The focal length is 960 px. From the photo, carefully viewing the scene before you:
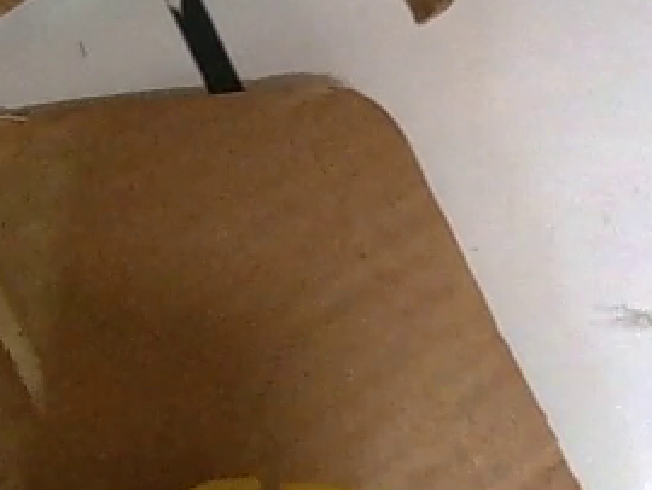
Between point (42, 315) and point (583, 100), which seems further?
point (583, 100)

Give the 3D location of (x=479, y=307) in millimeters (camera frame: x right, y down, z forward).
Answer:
(17, 7, 112)

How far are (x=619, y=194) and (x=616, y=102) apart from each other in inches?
0.47

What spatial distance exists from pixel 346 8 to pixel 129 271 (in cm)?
4.0

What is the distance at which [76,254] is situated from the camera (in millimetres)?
93

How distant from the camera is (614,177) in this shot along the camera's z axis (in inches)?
4.85

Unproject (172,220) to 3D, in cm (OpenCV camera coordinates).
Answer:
(-1.6, -0.3, 9.8)

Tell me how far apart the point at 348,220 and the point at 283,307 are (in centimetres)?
1.2

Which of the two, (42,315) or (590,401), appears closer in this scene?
(42,315)

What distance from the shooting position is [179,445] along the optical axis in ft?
0.311

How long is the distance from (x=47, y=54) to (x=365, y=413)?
51 mm

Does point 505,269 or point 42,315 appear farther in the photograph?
point 505,269

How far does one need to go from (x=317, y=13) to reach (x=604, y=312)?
0.166 feet

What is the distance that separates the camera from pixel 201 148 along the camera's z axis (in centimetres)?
10.0

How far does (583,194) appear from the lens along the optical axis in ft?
0.397

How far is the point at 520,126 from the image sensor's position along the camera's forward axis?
118mm

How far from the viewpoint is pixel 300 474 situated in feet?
0.330

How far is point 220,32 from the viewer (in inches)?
4.07

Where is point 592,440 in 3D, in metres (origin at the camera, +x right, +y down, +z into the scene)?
(0.031, 0.023, 0.117)

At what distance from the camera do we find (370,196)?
0.351ft
